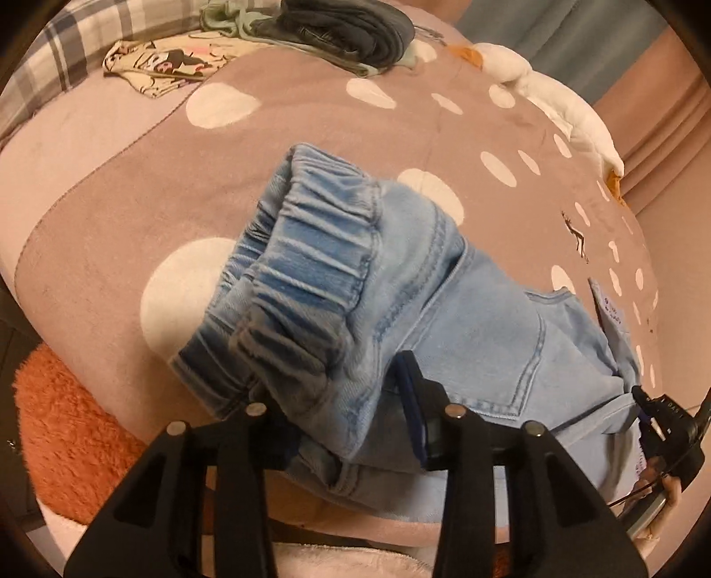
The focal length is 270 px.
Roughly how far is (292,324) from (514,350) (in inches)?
5.09

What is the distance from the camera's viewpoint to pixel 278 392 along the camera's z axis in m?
0.083

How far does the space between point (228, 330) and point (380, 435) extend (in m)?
0.073

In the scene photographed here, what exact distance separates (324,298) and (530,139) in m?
0.608

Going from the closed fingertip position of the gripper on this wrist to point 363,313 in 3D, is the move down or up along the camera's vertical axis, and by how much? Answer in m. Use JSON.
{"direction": "up", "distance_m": 0.027}

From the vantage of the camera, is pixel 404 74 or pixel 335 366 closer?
pixel 335 366

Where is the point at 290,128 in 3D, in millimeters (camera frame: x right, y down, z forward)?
(-52, -127, 184)

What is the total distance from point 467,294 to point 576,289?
0.845ft

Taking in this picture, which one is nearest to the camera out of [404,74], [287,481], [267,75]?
[287,481]

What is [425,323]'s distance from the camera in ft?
0.392

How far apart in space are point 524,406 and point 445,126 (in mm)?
337

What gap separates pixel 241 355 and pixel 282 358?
1.5 centimetres

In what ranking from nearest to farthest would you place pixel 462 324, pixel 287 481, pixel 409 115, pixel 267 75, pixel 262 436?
pixel 262 436
pixel 287 481
pixel 462 324
pixel 267 75
pixel 409 115

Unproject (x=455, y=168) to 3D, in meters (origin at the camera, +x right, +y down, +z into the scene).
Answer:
(0.104, -0.128, 0.251)

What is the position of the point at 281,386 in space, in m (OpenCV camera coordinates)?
(-0.024, 0.031, 0.083)

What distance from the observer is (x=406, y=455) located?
99mm

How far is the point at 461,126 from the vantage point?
0.332 meters

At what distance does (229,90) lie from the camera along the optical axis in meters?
0.180

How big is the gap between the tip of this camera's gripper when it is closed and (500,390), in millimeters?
85

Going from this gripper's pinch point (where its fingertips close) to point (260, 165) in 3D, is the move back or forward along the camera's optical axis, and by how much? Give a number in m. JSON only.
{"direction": "forward", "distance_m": 0.026}

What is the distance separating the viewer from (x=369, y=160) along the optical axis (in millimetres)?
199

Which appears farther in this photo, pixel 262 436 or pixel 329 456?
pixel 329 456

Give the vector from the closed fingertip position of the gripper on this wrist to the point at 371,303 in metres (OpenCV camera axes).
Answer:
(0.006, -0.030, -0.035)

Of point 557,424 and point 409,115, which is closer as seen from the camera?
point 557,424

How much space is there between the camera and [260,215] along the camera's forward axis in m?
0.120

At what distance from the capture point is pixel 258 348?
0.083 meters

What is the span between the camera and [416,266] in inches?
4.20
